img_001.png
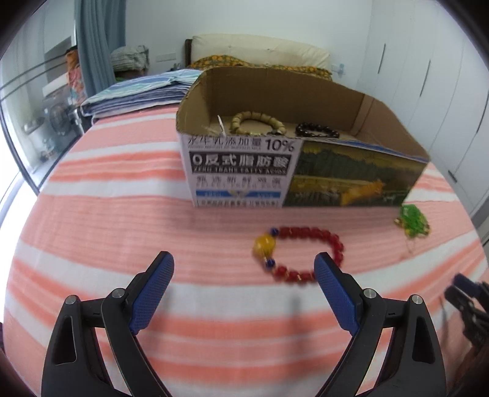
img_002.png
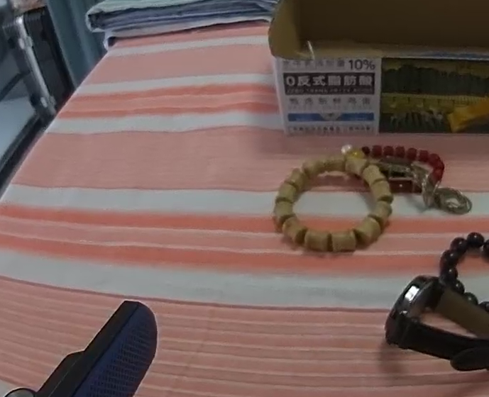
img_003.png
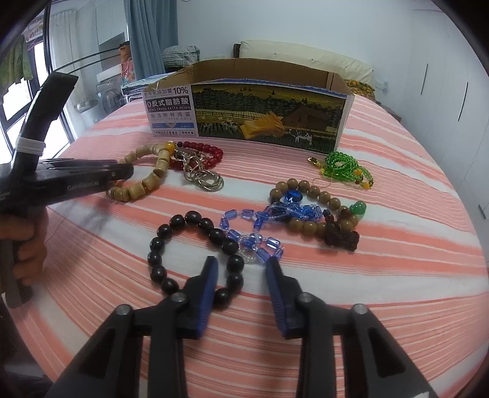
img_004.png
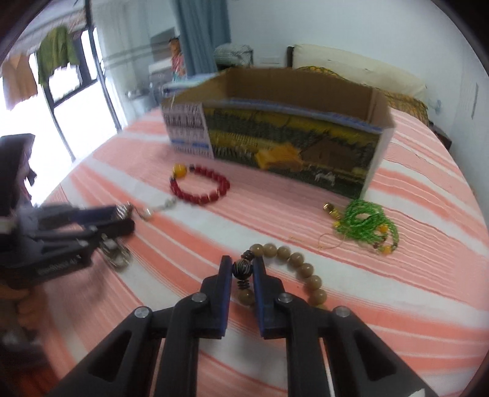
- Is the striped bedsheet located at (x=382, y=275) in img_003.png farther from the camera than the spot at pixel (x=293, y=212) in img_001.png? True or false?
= False
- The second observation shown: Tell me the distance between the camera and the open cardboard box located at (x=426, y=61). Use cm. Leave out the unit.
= 31.6
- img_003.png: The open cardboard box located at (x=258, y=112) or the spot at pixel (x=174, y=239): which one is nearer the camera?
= spot at pixel (x=174, y=239)
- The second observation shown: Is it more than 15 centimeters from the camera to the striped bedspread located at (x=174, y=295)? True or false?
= True
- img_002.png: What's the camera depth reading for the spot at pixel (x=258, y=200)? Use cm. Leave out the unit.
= 34.1
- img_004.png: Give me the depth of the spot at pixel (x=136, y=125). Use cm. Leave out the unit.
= 40.9
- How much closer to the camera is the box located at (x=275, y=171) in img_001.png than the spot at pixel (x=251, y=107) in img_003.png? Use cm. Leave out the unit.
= 4.9
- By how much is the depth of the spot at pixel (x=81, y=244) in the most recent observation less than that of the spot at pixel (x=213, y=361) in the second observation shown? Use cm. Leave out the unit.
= 14.9
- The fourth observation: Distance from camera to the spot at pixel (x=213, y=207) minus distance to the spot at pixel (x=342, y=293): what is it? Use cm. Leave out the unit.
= 7.0
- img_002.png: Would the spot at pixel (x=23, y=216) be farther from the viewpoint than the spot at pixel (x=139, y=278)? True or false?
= True
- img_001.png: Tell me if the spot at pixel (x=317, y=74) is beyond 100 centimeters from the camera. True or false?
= True
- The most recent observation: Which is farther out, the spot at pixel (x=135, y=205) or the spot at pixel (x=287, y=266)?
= spot at pixel (x=135, y=205)
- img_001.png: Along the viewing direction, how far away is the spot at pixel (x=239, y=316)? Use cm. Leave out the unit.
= 11.6
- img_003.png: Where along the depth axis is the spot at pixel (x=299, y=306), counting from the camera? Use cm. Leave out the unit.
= 6.9
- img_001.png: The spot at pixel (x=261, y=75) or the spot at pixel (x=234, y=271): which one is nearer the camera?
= spot at pixel (x=234, y=271)
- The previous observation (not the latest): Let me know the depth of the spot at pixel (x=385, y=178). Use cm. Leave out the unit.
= 19.1
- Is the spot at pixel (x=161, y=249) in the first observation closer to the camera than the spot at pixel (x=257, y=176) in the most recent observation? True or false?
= True
